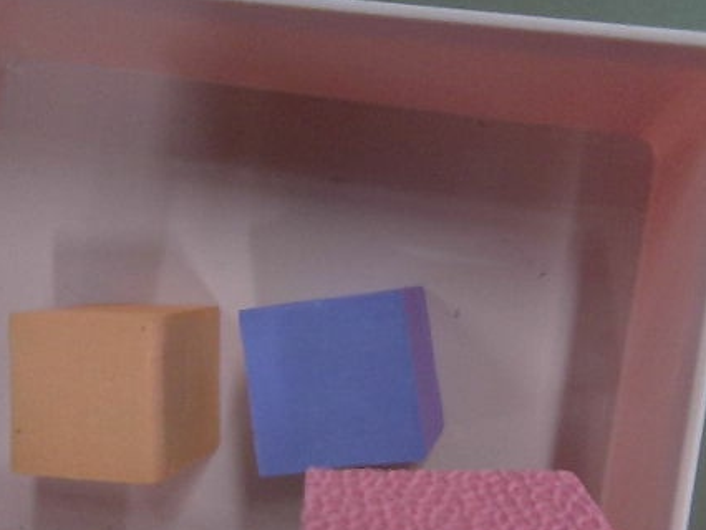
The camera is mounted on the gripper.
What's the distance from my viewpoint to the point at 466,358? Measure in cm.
32.2cm
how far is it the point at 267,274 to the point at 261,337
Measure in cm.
6.9cm
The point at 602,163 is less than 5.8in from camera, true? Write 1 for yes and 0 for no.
0
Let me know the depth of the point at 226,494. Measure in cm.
34.5cm
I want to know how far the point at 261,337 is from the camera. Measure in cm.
27.7cm
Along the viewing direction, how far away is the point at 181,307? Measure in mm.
330mm
